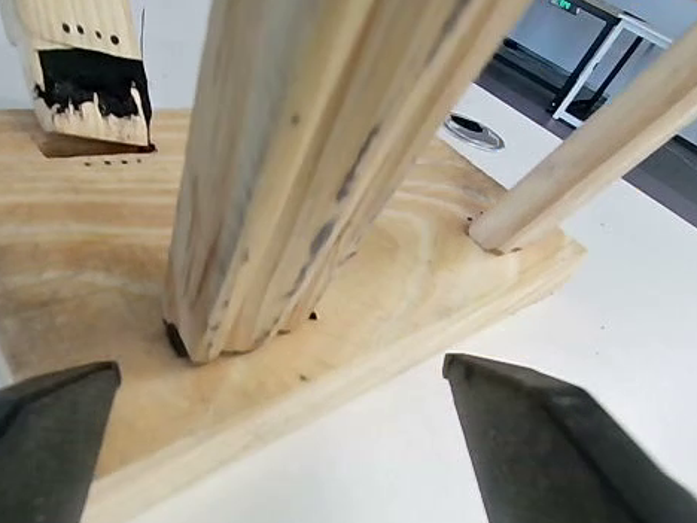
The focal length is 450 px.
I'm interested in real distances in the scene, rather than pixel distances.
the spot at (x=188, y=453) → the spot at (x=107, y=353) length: 1.3 inches
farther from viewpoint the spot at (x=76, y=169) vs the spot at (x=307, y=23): The spot at (x=76, y=169)
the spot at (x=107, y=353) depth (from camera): 4.4 inches
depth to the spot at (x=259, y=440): 4.9 inches
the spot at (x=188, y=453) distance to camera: 4.2 inches
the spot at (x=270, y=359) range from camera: 5.2 inches
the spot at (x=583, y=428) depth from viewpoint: 2.6 inches
